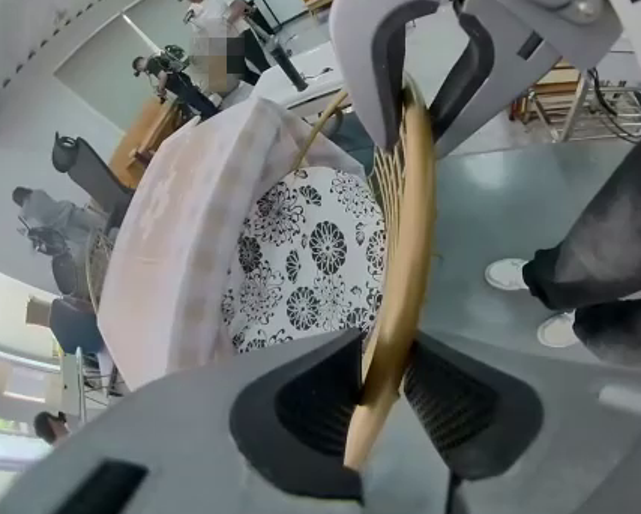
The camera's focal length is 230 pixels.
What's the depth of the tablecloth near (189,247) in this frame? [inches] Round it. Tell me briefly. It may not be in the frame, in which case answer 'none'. Estimated at 14 inches.
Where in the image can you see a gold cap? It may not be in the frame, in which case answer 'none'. none
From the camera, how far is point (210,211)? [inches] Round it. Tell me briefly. It's about 14 inches away.
